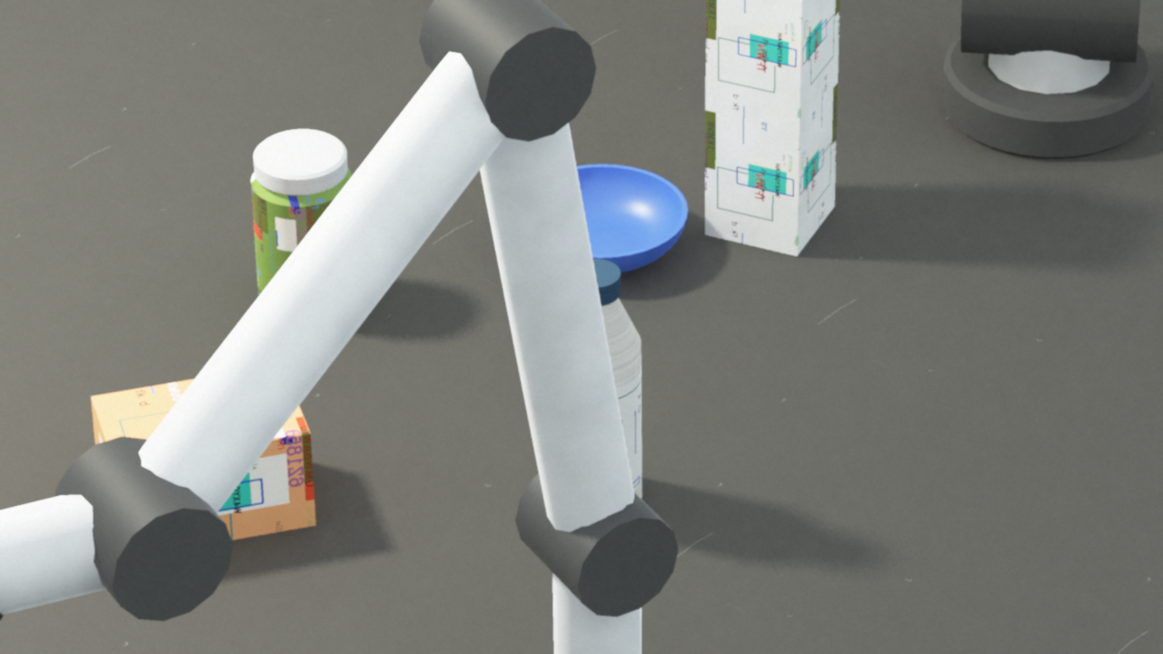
What depth does the camera see pixel 1128,185 at in m?
Answer: 2.8 m
Identify whichever of pixel 119,583 and pixel 470,411 lies farther from the camera.
Answer: pixel 470,411
How far into the scene is pixel 476,191, counting from the camera in m?
Answer: 2.9 m
How far is pixel 1135,30 from where the picture was taken in m?
Answer: 2.8 m
What distance separates pixel 959,594 from the camera in m?
Answer: 2.5 m
From where this photo was taken, how far away is pixel 831,272 in m?
Answer: 2.8 m
distance pixel 476,191 and pixel 959,594
Use m.
Answer: 0.5 m
How far apart, point to point, are pixel 1135,30 and pixel 831,272 in m?
Answer: 0.3 m
